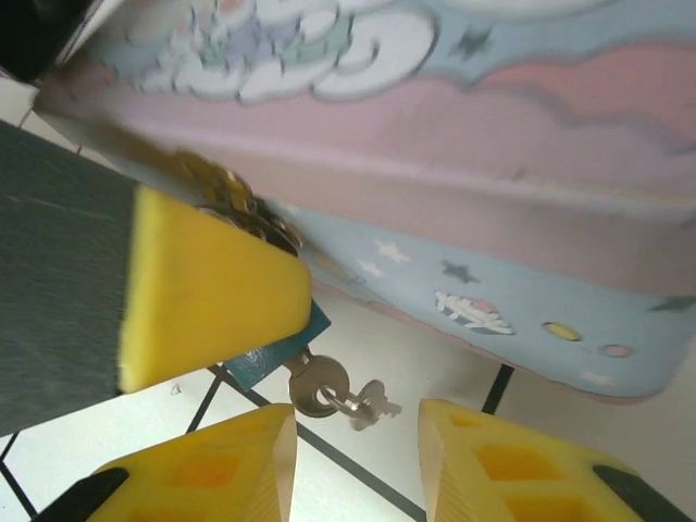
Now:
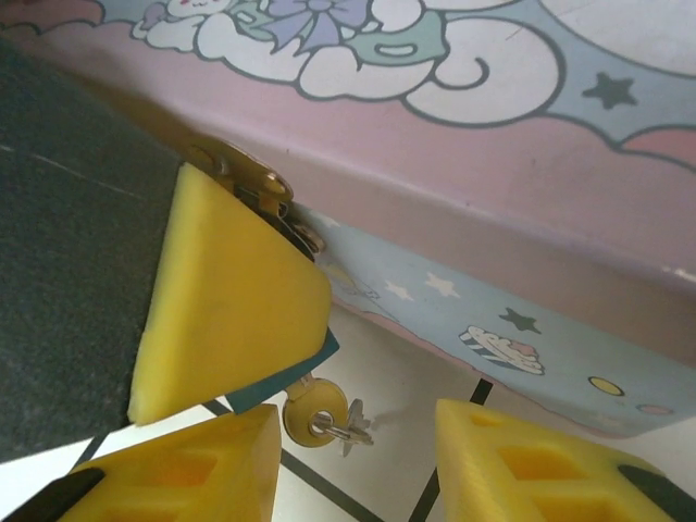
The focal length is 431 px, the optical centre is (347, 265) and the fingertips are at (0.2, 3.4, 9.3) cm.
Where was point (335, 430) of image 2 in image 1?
[341, 404]
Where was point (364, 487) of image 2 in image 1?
[386, 463]
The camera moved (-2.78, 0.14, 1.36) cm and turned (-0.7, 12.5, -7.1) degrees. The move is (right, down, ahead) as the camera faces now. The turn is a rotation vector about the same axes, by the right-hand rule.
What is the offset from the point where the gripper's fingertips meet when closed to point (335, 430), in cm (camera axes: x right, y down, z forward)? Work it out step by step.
In image 1: (341, 404)
Lens distortion: small
Corrected for the turn = (341, 404) rotated by (0.7, -12.5, 7.1) degrees = (228, 395)
Parallax in x = 228 - 335 = -107 px
Pixels from centre = 228 - 347 = -119 px
Depth = (focal length * move right - pixels from centre * move ahead) / parallax = (431 * (-2.78) - (-119) * 1.36) / (-107) = (-1198.18 - (-161.84)) / (-107) = -1036.34 / (-107) = 9.7 cm
Right of the camera = (x - centre x) * depth / focal length = (335 - 347) * 9.7 / 431 = -0.3 cm
Down from the camera = (y - centre y) * depth / focal length = (430 - 265) * 9.7 / 431 = 3.7 cm
From the fingertips = (right, down, depth) - fingertips = (-0.3, 3.7, 9.7) - (0.2, 3.4, 9.3) = (-0.5, 0.3, 0.4) cm
Is that point where the fingertips would close? yes
